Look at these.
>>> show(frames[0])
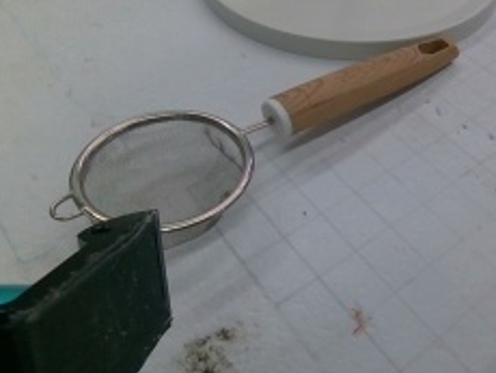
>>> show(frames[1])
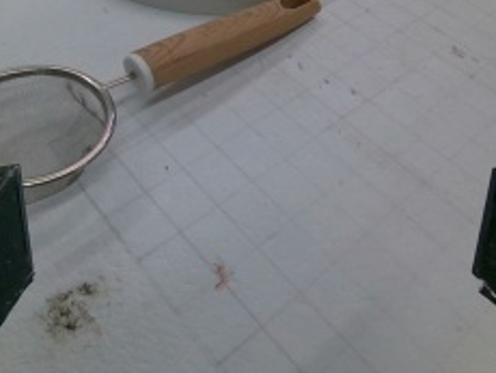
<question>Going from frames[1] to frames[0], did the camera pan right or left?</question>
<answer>left</answer>
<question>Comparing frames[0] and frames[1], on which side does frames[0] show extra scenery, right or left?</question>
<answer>left</answer>
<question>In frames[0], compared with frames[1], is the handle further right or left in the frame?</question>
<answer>right</answer>
